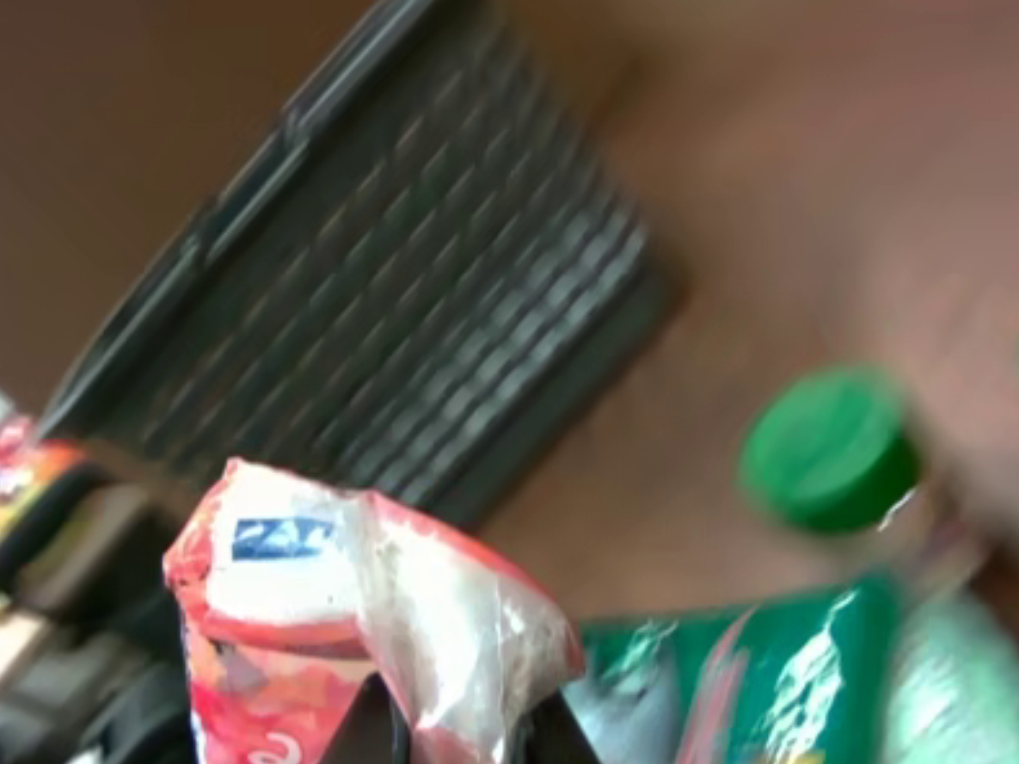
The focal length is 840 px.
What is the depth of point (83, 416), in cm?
50.1
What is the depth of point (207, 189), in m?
0.926
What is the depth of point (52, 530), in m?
1.729
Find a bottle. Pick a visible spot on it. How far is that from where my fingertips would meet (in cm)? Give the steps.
Where the fingertips would meet: at (465, 713), depth ≈ 9.5 cm
Bottle: at (831, 468), depth ≈ 30.5 cm
Forward = object depth − fingertip depth = 30.5 − 9.5 = 21.0 cm
Right of the fingertips ≈ 13.3 cm
Down from the fingertips ≈ -1.2 cm
Total distance = √(forward² + right² + down²) = √(21.0² + 13.3² + (-1.2)²) = 24.9 cm
